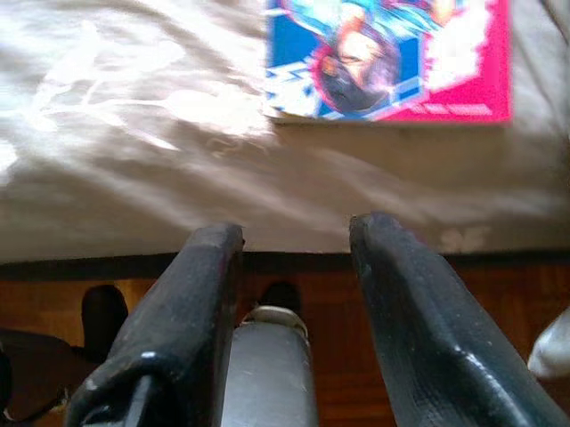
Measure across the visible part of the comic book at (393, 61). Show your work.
True span ≈ 14.9 cm
Edge pixels: (267, 61), (508, 61)
Span in pixels = 508 − 267 = 241 px
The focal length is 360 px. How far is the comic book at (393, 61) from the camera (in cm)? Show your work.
Depth = focal length × true span ÷ span in pixels = 360 × 14.9 ÷ 241 = 22.3 cm
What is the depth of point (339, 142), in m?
0.23
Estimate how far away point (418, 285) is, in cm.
6.4
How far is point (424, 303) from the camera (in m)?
0.06
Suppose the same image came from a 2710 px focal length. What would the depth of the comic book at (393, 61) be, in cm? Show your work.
Depth = focal length × true span ÷ span in pixels = 2710 × 14.9 ÷ 241 = 167.5 cm
